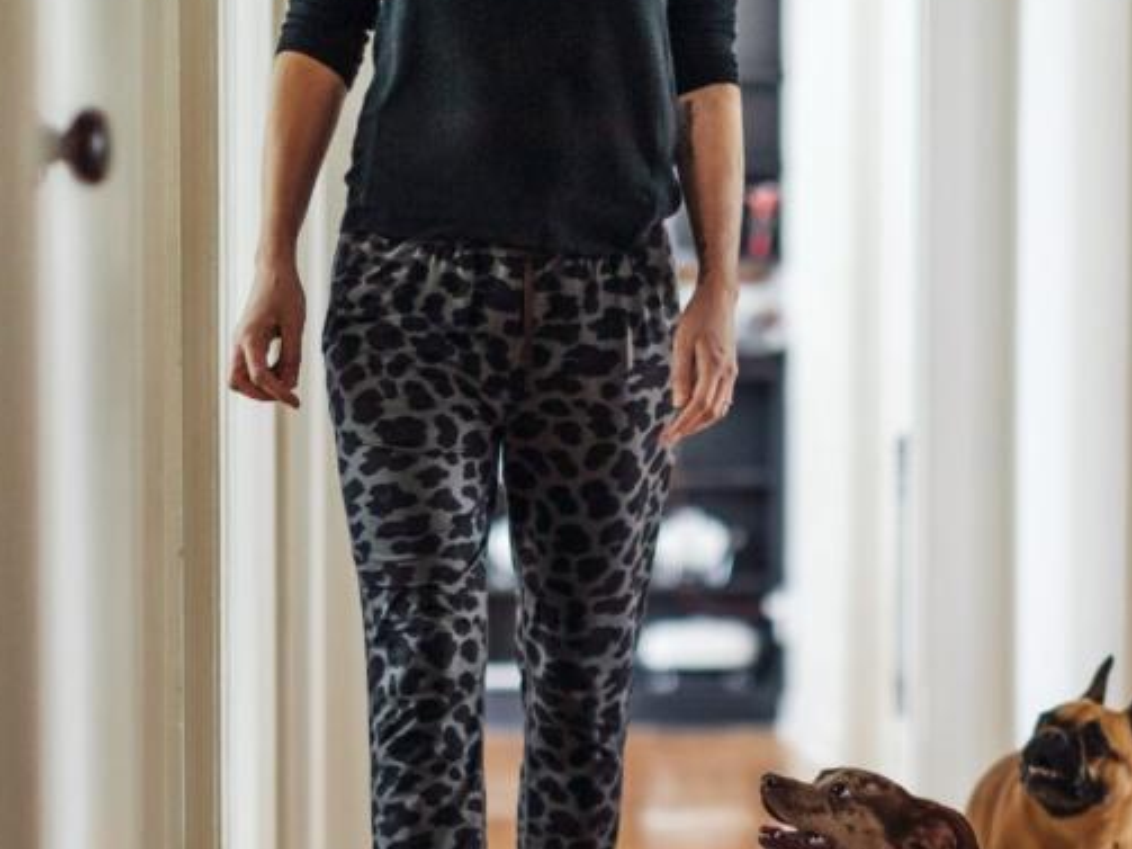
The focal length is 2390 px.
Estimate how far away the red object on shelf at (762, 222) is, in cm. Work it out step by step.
Edges: (764, 180), (759, 263)
Actual span ~ 24.4 cm
Span in the image = sqrt((764 - 759)**2 + (263 - 180)**2) = 83 px
Depth = focal length * actual span / span in the image = 2390 * 24.4 / 83 = 702.6 cm
